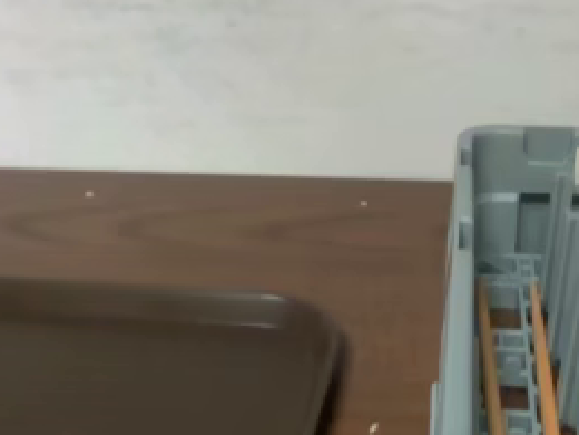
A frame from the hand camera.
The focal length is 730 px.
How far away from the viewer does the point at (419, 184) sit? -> Roughly 605 mm.
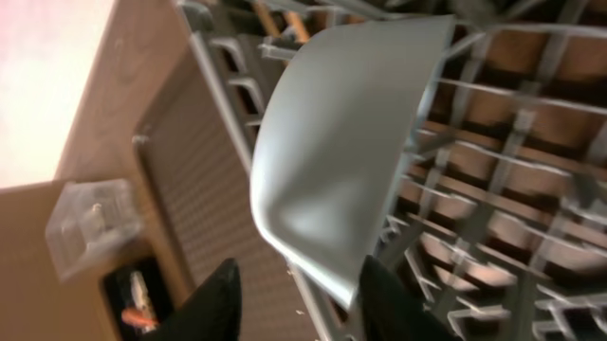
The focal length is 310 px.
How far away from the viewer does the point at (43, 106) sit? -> Roughly 672 mm.
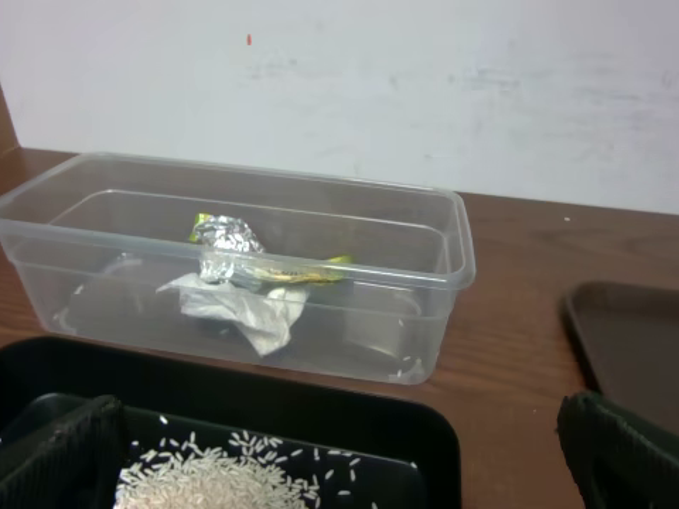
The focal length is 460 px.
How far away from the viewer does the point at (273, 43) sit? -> Roughly 539 mm.
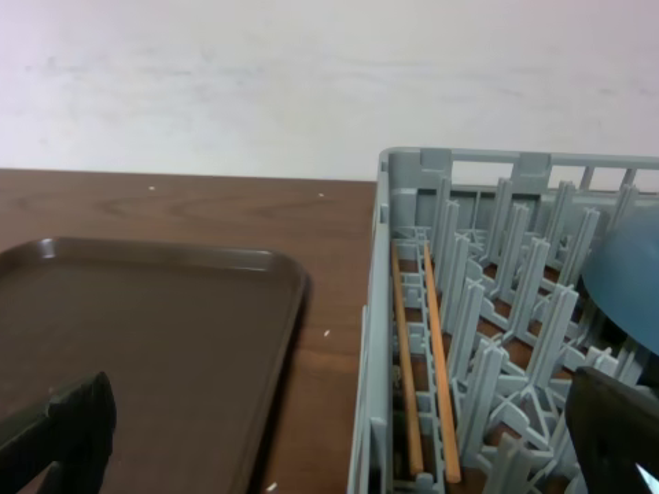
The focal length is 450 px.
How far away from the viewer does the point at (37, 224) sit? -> Roughly 516 mm.
